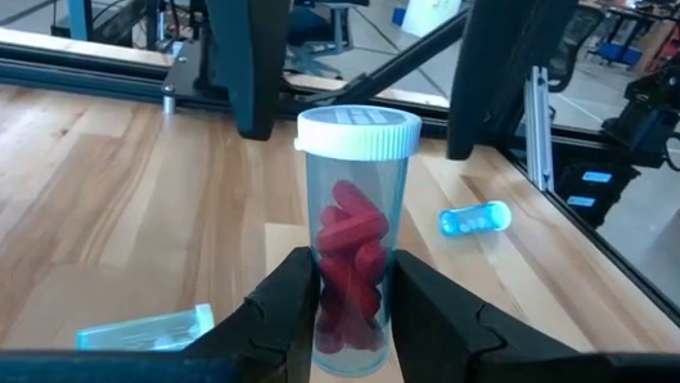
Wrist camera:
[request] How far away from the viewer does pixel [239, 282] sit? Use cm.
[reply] 26.4 cm
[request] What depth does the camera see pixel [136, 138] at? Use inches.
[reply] 15.1 in
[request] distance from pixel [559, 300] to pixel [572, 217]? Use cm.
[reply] 15.7 cm
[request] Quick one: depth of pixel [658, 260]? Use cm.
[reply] 216.5 cm
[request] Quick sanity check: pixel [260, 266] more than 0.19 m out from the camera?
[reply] Yes
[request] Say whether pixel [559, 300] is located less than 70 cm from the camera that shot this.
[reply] Yes
